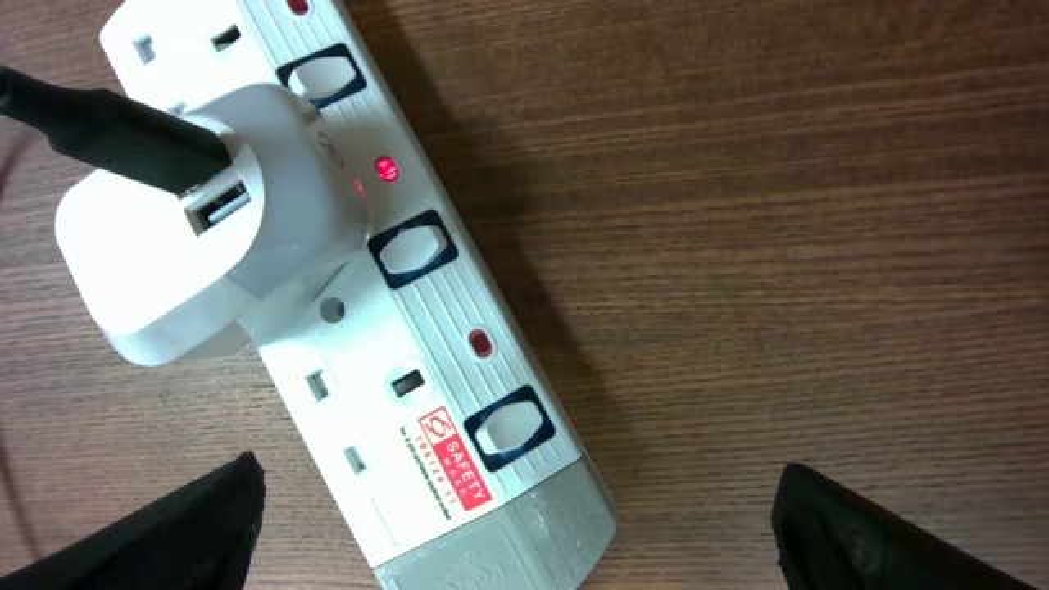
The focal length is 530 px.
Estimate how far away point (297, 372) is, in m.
0.144
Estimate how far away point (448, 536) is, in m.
0.138
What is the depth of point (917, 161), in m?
0.143
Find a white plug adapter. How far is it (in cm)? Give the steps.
Pixel: (194, 263)
Endpoints: (89, 308), (340, 153)
Apparent span = √((340 - 89)² + (308 - 153)²) = 295 px
True span ≈ 6.7 cm
Distance = focal length · true span / apparent span = 530 · 6.7 / 295 = 12.0 cm
